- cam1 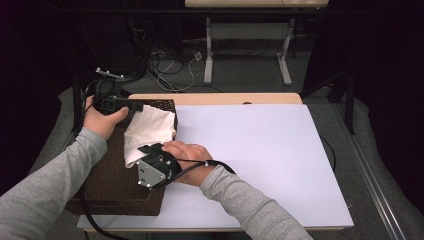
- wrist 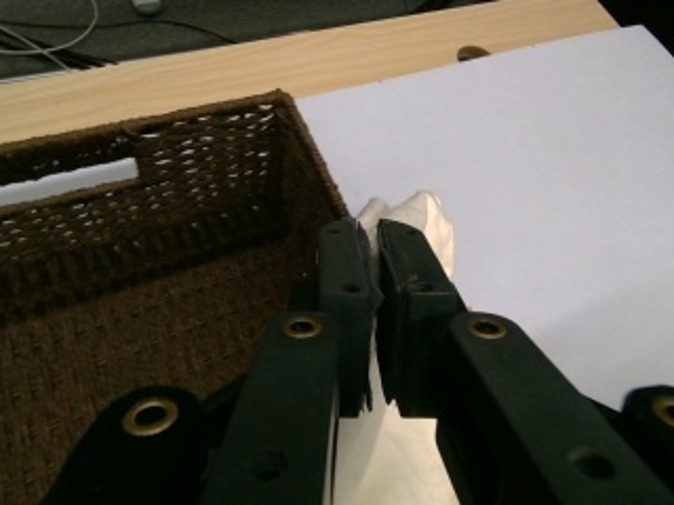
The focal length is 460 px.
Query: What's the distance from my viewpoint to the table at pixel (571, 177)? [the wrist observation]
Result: 17.9 inches
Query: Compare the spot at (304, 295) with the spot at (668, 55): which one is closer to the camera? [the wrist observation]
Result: The spot at (304, 295)
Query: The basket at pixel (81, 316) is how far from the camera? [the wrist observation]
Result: 11.9 inches
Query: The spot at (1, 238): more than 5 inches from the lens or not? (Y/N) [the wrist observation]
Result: Y
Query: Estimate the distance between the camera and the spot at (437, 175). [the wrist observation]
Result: 16.5 inches
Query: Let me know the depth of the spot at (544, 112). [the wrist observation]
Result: 19.1 inches
